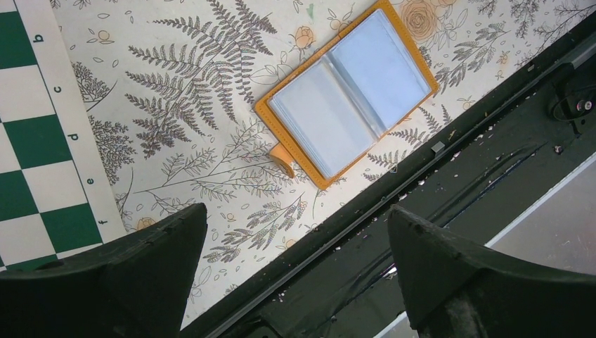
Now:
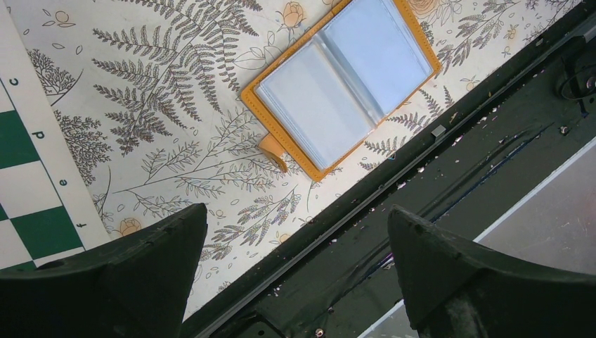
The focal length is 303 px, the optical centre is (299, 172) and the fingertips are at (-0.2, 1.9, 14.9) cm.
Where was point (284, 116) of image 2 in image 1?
[293, 127]
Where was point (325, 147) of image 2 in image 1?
[331, 157]
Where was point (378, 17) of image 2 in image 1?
[380, 41]
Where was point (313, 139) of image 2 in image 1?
[320, 149]
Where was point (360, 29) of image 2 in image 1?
[364, 51]
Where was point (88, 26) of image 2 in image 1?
[125, 43]
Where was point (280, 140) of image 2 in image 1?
[289, 149]
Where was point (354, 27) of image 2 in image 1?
[359, 49]
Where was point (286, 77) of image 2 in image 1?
[296, 92]
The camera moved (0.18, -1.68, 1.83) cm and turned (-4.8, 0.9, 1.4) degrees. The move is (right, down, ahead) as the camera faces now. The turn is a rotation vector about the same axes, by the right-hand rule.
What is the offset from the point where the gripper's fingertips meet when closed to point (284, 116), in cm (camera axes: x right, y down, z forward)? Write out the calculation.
Same point in image 1: (293, 127)
Lens distortion: small
Without the rotation = (293, 127) rotated by (4.8, -0.9, -1.4) degrees = (287, 101)
Disparity in y = 101 - 116 = -15 px
Pixels from centre = 101 - 172 = -71 px
Depth = (focal length * move down - pixels from centre * move ahead) / disparity = (303 * (-1.68) - (-71) * 1.83) / (-15) = (-509.04 - (-129.93)) / (-15) = -379.11 / (-15) = 25.3 cm
Right of the camera = (x - centre x) * depth / focal length = (284 - 299) * 25.3 / 303 = -1.3 cm
Down from the camera = (y - centre y) * depth / focal length = (116 - 172) * 25.3 / 303 = -4.7 cm
Offset = (right, down, depth) - fingertips = (-1.3, -4.7, 25.3) - (-0.2, 1.9, 14.9) = (-1.1, -6.6, 10.4) cm
Between the fingers? no
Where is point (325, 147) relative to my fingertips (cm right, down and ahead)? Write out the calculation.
Same point in image 1: (331, 157)
Lens distortion: small
Without the rotation = (331, 157) rotated by (4.8, -0.9, -1.4) degrees = (326, 131)
Disparity in y = 131 - 147 = -16 px
Pixels from centre = 131 - 172 = -41 px
Depth = (focal length * move down - pixels from centre * move ahead) / disparity = (303 * (-1.68) - (-41) * 1.83) / (-16) = (-509.04 - (-75.03)) / (-16) = -434.01 / (-16) = 27.1 cm
Right of the camera = (x - centre x) * depth / focal length = (325 - 299) * 27.1 / 303 = 2.3 cm
Down from the camera = (y - centre y) * depth / focal length = (147 - 172) * 27.1 / 303 = -2.2 cm
Offset = (right, down, depth) - fingertips = (2.3, -2.2, 27.1) - (-0.2, 1.9, 14.9) = (2.5, -4.1, 12.2) cm
Between the fingers? no
